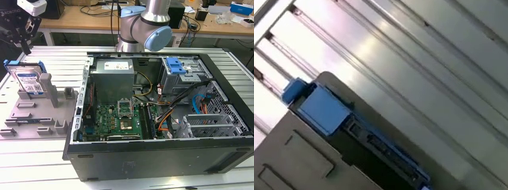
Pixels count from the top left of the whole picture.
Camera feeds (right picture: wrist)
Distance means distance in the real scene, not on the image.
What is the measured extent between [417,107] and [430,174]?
0.073 meters

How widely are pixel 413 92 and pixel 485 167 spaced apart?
0.113 metres

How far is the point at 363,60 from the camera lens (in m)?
0.376

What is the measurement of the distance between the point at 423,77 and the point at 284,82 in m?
0.153

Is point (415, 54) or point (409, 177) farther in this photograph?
point (415, 54)

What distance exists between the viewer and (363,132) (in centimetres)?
21.5

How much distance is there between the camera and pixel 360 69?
37.7cm

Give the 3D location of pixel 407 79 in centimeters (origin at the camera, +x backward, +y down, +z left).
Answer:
(-37.7, -1.7, -2.9)

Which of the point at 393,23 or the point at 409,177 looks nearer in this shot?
the point at 409,177

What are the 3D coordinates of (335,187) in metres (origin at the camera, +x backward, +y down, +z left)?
(-0.356, 0.098, 0.048)

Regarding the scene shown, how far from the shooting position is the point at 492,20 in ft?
1.264

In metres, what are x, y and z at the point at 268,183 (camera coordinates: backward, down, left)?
(-0.346, 0.092, 0.117)

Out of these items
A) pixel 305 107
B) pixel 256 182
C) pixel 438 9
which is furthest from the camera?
pixel 438 9

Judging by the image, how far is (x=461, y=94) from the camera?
378 millimetres

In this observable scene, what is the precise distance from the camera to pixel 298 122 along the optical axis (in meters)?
0.360

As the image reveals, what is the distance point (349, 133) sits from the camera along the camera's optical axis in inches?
8.42

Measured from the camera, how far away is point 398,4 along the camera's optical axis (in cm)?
38.5

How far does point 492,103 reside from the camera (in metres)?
0.379

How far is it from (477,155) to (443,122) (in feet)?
0.167

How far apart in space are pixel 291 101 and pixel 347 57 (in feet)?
0.576

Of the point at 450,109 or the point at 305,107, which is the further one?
the point at 450,109

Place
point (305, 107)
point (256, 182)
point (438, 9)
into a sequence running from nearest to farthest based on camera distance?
point (305, 107)
point (256, 182)
point (438, 9)

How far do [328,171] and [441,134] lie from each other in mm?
128
